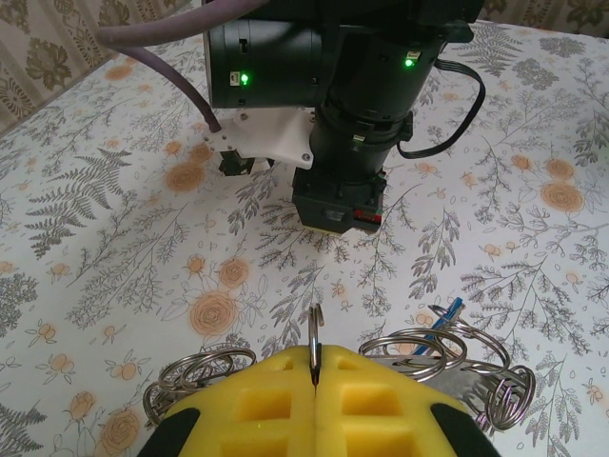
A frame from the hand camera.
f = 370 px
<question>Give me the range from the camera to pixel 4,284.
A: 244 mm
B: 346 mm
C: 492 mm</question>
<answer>B</answer>
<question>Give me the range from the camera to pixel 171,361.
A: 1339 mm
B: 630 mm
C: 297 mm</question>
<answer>C</answer>
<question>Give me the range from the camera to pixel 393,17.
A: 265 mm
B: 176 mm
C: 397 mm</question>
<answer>B</answer>
